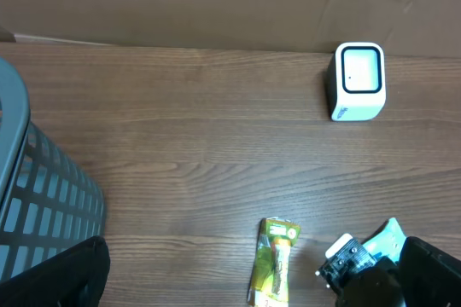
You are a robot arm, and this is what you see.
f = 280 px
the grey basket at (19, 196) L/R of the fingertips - left
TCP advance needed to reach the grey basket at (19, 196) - 0.117 m
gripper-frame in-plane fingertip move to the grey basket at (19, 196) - left: 0.191 m, then down: 0.059 m
